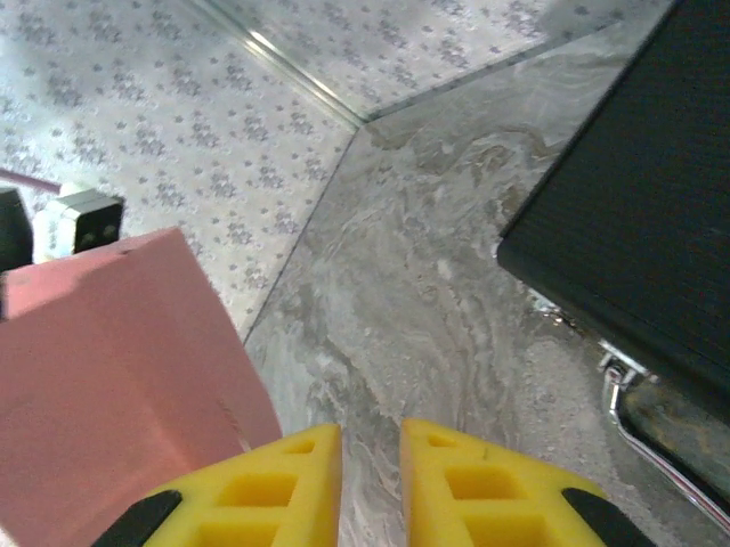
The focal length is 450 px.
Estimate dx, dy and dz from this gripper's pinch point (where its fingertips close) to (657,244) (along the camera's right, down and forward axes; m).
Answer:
(0.127, -0.048, 0.101)

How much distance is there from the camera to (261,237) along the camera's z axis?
2.671 ft

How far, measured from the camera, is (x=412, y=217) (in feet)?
1.705

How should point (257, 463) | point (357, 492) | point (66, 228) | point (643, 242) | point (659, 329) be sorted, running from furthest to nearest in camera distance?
point (357, 492) → point (66, 228) → point (643, 242) → point (659, 329) → point (257, 463)

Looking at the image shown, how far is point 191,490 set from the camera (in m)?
0.065

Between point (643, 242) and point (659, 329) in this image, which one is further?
point (643, 242)

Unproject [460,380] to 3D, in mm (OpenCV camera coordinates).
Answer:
(72, 81, 342)

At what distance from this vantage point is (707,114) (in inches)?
8.02

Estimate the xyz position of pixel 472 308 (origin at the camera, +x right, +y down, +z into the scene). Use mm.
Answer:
(87, 28, 367)

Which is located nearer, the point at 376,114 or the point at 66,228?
the point at 66,228

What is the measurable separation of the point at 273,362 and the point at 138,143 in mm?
414

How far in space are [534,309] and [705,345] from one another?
154 mm

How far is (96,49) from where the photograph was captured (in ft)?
2.191

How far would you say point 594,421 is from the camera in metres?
0.246

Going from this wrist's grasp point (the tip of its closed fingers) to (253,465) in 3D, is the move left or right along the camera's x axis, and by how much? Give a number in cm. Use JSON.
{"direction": "left", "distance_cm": 1.9}

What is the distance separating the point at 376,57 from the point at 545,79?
0.983 ft

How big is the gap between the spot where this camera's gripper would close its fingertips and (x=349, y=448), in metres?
0.342

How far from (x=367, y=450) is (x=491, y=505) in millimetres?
352

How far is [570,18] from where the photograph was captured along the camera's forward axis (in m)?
0.425

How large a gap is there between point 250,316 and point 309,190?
259 mm

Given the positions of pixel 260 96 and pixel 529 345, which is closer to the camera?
pixel 529 345

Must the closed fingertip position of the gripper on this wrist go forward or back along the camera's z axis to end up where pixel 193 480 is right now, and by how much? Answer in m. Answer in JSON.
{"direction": "back", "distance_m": 0.025}

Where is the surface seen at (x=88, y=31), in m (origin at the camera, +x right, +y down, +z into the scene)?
(-0.417, -0.364, 0.661)

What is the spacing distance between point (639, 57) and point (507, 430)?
0.238m

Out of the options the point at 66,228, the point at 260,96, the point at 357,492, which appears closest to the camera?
the point at 66,228

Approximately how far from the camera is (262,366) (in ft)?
2.203

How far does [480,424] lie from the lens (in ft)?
1.006
